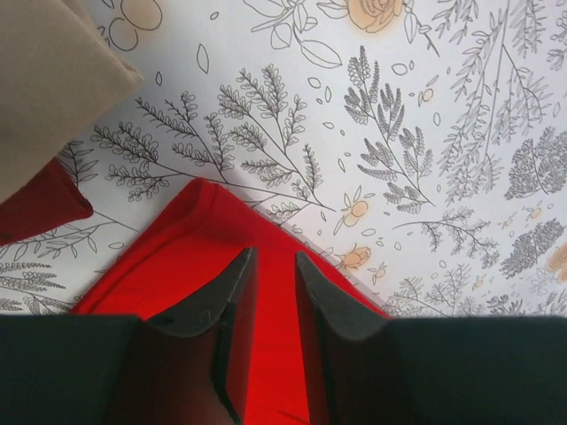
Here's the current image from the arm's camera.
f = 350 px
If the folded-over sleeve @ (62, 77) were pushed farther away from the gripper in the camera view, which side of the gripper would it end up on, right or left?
left
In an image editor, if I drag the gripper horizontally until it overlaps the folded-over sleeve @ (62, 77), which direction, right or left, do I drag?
left
